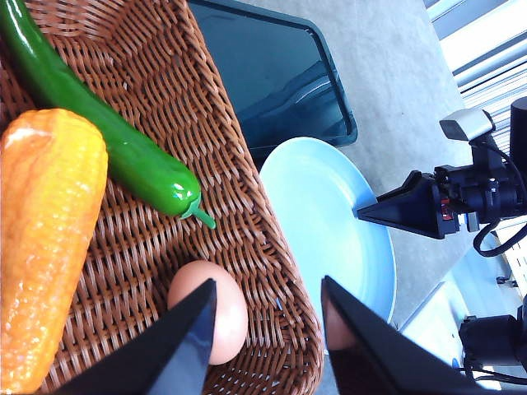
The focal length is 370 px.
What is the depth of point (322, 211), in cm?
38.8
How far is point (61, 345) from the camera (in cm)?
19.1
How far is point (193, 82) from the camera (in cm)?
24.9
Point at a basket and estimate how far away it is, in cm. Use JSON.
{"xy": [140, 53], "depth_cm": 25.9}
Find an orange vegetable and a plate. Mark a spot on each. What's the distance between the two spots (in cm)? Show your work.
Orange vegetable: at (53, 151), depth ≈ 16.9 cm
Plate: at (317, 189), depth ≈ 39.3 cm
Gap in the image plane ≈ 14.5 cm
Depth gap = 39.3 - 16.9 = 22.4 cm
Total distance = √(gap in the image plane² + depth gap²) = √(14.5² + 22.4²) = 26.7 cm
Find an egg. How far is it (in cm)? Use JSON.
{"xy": [231, 320], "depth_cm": 21.3}
